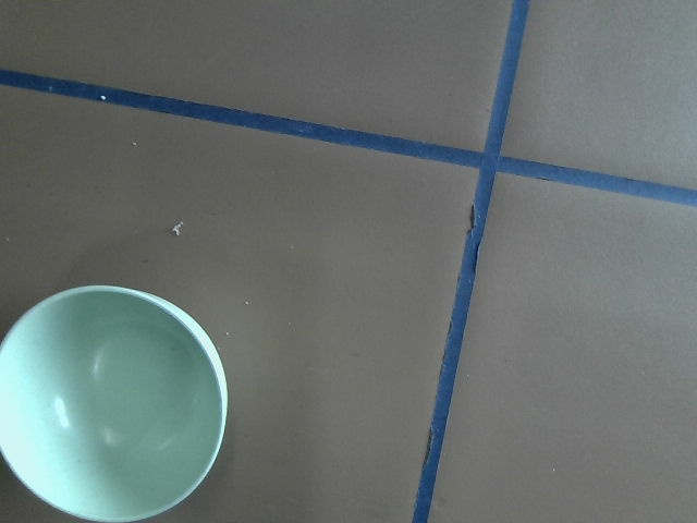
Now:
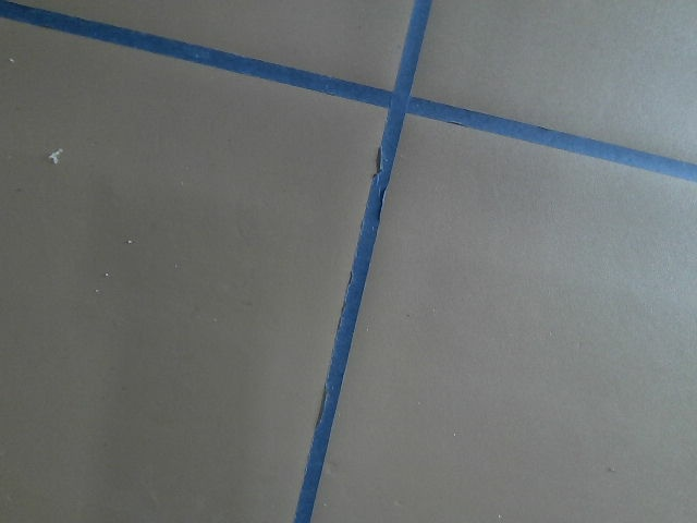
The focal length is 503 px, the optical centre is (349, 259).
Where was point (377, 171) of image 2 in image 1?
[471, 227]
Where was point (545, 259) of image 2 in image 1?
[634, 302]
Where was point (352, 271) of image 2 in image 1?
[451, 321]
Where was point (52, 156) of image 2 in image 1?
[175, 228]
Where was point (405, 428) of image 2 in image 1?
[506, 465]
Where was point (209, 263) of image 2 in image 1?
[319, 319]
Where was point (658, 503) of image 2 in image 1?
out of view
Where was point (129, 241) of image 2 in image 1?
[245, 302]
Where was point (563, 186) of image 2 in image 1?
[650, 232]
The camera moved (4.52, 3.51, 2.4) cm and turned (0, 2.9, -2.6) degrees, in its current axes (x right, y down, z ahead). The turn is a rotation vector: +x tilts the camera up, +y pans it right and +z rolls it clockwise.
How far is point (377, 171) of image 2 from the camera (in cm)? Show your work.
Same point in image 1: (471, 227)
Lens distortion: small
Without the rotation = (471, 227) rotated by (0, -2.9, 2.6) degrees = (446, 232)
Parallax in x = 446 - 377 = 69 px
Pixels from centre = 446 - 349 = 97 px
Depth = (focal length * move right - pixels from centre * move ahead) / parallax = (503 * 4.52 - 97 * 2.4) / 69 = (2273.56 - 232.8) / 69 = 2040.76 / 69 = 29.6 cm
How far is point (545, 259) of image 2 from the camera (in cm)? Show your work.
Same point in image 1: (634, 302)
Lens distortion: small
Without the rotation = (634, 302) rotated by (0, -2.9, 2.6) degrees = (599, 313)
Parallax in x = 599 - 545 = 54 px
Pixels from centre = 599 - 349 = 250 px
Depth = (focal length * move right - pixels from centre * move ahead) / parallax = (503 * 4.52 - 250 * 2.4) / 54 = (2273.56 - 600) / 54 = 1673.56 / 54 = 31.0 cm
